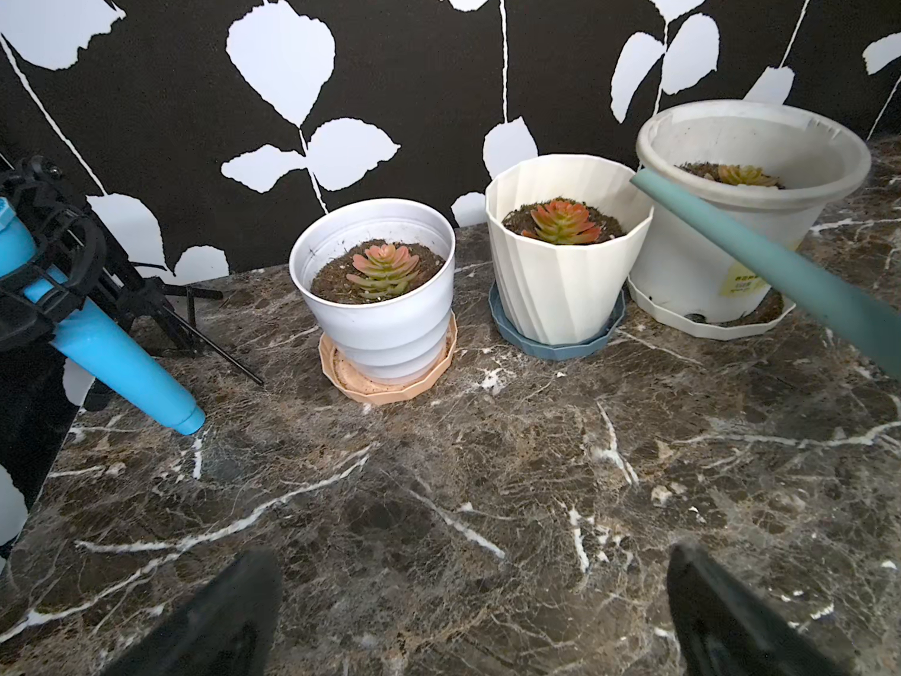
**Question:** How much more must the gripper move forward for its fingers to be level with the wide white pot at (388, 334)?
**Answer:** About 20.6 cm along the axis.

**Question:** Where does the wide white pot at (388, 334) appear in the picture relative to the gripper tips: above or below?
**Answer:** In the picture, the wide white pot at (388, 334) is above the gripper tips.

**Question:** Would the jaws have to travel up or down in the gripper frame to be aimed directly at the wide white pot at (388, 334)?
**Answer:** The gripper should go down.

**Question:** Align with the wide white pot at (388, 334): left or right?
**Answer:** Left, that's it.

